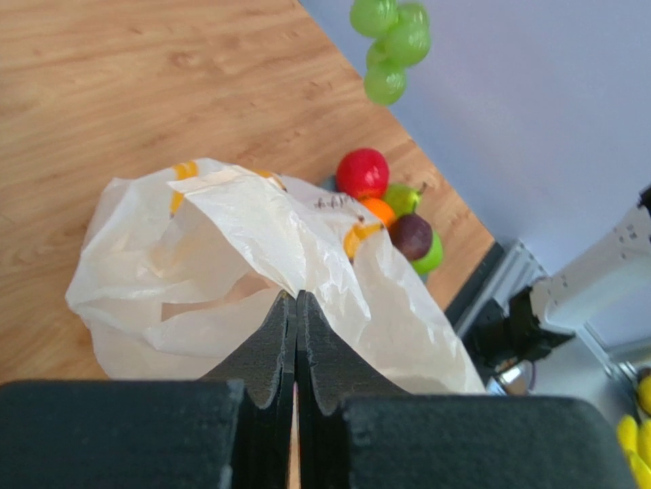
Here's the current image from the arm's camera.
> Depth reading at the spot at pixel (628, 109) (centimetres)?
72.6 cm
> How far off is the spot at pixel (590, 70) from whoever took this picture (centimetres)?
73.0 cm
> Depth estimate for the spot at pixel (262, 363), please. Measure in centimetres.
8.7 cm
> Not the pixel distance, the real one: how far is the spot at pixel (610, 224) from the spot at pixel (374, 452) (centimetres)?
93.5 cm
